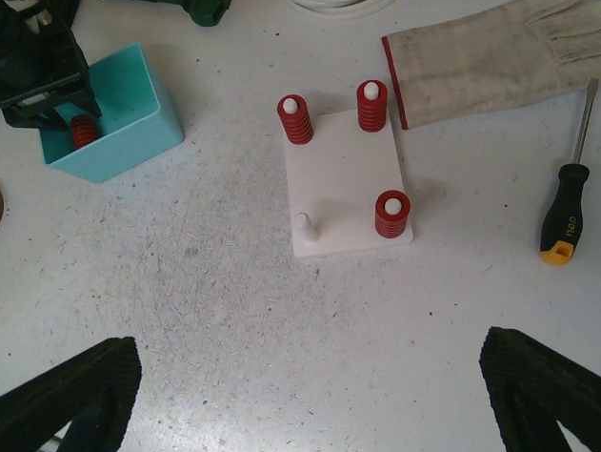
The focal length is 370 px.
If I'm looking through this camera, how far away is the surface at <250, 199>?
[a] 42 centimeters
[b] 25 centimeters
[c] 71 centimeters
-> a
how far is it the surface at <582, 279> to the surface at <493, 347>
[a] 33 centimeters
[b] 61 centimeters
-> a
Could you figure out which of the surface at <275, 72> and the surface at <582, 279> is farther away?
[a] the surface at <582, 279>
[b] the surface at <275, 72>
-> b
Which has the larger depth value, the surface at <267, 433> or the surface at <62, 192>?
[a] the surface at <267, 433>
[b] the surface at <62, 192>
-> b
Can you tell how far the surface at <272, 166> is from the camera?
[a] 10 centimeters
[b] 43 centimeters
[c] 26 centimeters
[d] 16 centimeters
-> b
